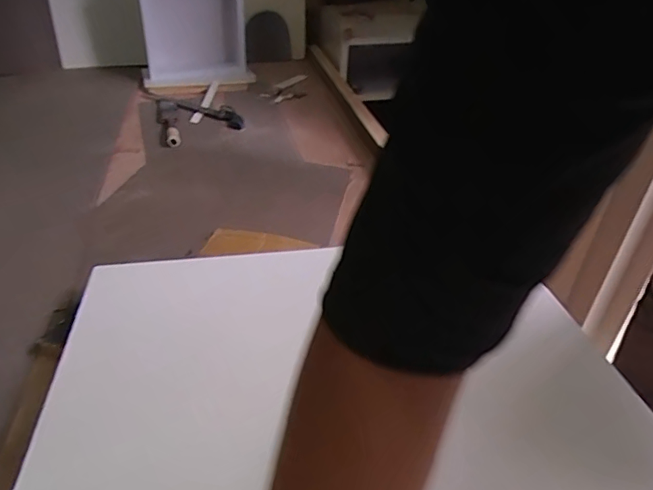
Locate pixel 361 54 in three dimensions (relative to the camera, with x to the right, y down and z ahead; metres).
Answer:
(0.098, -0.550, 1.423)

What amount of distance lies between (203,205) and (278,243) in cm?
21.0

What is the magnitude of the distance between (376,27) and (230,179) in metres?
0.907

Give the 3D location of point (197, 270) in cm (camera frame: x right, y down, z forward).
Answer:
(-18.4, 3.6, 68.5)

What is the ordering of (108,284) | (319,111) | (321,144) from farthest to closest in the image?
1. (319,111)
2. (321,144)
3. (108,284)

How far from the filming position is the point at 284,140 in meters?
1.182

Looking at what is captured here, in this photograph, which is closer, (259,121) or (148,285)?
(148,285)

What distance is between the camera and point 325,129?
4.127 ft

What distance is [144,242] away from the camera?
0.860 m

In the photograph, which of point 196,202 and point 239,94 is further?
point 239,94

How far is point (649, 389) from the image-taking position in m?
0.734

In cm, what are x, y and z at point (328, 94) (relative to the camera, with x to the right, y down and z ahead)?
(0.3, -43.2, 140.4)

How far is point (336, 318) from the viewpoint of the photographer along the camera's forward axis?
0.257m

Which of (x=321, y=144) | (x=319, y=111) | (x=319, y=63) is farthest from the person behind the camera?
(x=319, y=63)

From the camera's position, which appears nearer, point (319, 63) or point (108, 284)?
point (108, 284)

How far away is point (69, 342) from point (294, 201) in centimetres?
49.8

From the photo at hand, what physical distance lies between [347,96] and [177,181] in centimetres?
68.8

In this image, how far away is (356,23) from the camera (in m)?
1.522

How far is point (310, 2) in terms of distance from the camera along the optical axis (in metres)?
1.588

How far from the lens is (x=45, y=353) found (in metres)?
0.587

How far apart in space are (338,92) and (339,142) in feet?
0.895

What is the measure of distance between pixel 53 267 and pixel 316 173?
786 mm

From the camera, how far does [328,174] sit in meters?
1.005
